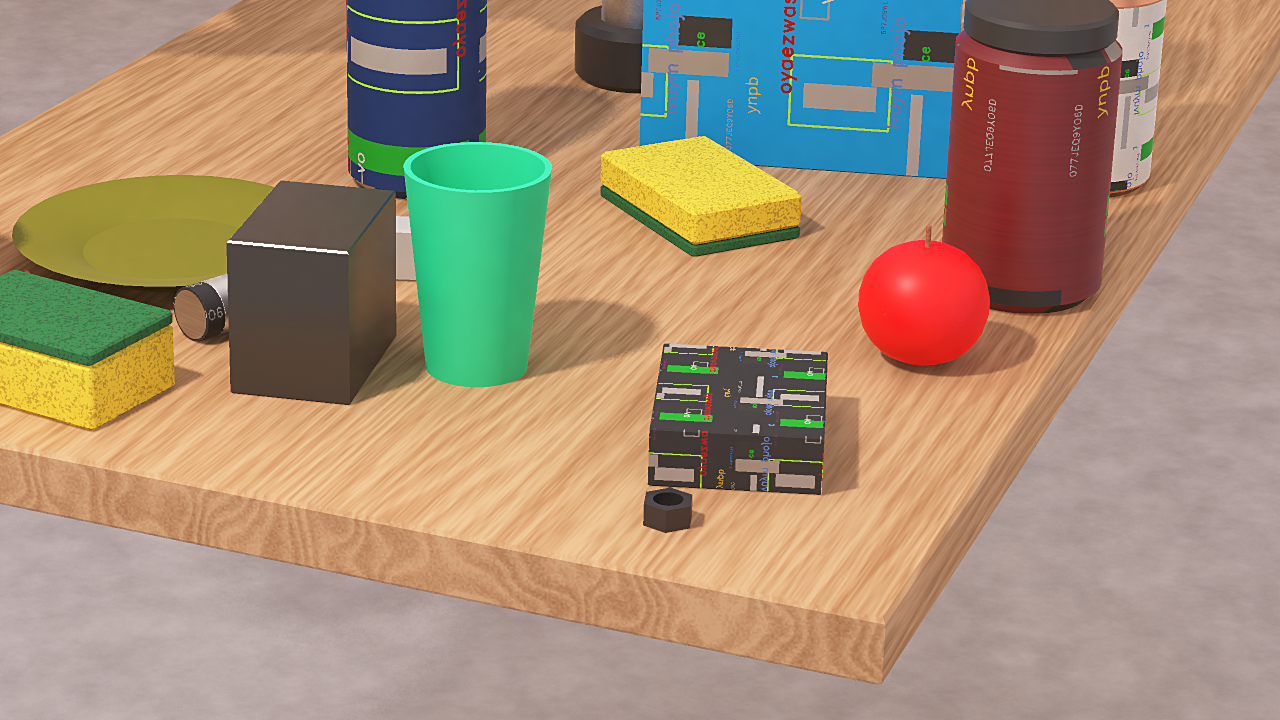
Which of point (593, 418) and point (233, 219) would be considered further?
point (233, 219)

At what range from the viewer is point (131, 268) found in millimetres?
1521

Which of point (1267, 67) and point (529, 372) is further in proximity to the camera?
point (1267, 67)

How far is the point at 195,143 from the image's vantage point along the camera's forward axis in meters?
1.701

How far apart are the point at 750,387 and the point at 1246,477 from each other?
183.9 centimetres

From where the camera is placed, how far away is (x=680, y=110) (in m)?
1.684

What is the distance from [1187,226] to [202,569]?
141.5cm

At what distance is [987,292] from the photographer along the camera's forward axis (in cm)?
143.6

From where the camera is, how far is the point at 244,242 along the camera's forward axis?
1369 millimetres

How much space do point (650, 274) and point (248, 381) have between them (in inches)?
9.38

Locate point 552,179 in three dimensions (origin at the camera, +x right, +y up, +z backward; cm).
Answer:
(-4.6, 9.5, -166.4)

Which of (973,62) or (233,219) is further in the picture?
(233,219)

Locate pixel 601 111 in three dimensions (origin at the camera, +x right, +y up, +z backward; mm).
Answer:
(-22, 140, -1768)

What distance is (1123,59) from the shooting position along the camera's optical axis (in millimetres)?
1626

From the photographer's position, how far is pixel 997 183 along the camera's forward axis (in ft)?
4.862

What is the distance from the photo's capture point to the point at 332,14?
1923mm

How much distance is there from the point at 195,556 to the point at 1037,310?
1520 millimetres

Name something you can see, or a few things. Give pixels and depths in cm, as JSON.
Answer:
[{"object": "jar", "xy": [1033, 148], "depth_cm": 147.0}, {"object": "nut", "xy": [667, 510], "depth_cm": 127.8}]
